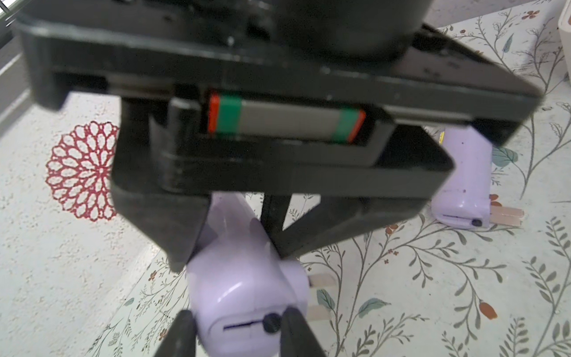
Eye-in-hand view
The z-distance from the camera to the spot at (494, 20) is 38.0 centimeters.
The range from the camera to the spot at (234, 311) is 9.1 centimeters.
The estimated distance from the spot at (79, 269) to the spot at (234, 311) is 53.4 centimeters.
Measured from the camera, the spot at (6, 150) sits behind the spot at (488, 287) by 16.8 centimeters.
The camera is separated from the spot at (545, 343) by 20.3 centimeters.
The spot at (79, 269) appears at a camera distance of 48.6 centimeters.
